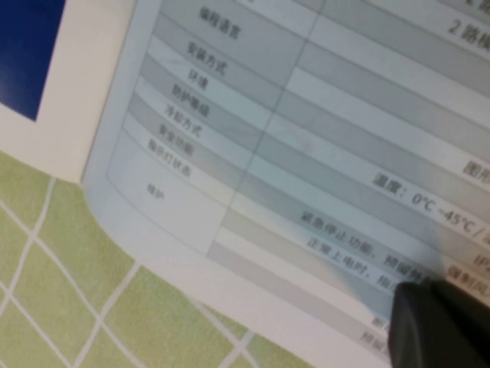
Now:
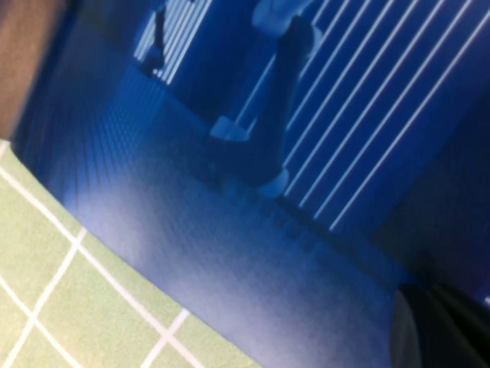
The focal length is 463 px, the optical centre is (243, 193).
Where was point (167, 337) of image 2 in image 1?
[240, 348]
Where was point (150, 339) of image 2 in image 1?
[222, 348]
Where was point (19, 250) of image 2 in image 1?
[86, 252]
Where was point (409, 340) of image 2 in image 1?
on the gripper
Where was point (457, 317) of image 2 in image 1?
on the gripper
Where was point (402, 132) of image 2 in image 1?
out of view
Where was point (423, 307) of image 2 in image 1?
on the gripper
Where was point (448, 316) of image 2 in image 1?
on the gripper
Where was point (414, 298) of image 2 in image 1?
on the gripper
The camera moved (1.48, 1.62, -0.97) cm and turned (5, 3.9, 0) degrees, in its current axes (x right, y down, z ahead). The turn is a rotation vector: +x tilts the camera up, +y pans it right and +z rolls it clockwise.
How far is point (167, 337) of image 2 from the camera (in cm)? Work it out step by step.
Match in image 1: (240, 348)
Lens distortion: small
With the camera's turn undone = (240, 348) rotated by (-5, -3.9, 0) degrees = (208, 395)
Disparity in y = 395 - 337 = 58 px
Pixels from centre = 395 - 193 = 202 px
Depth = (focal length · move down - pixels from centre · move ahead) / disparity = (463 · 1.62 - 202 · (-0.97)) / 58 = (750.06 - (-195.94)) / 58 = 946 / 58 = 16.3 cm
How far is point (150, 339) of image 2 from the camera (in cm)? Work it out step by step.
Match in image 1: (222, 348)
Lens distortion: small
With the camera's turn undone = (222, 348) rotated by (-5, -3.9, 0) degrees = (189, 395)
Disparity in y = 395 - 339 = 56 px
Pixels from centre = 395 - 193 = 202 px
Depth = (focal length · move down - pixels from centre · move ahead) / disparity = (463 · 1.62 - 202 · (-0.97)) / 56 = (750.06 - (-195.94)) / 56 = 946 / 56 = 16.9 cm
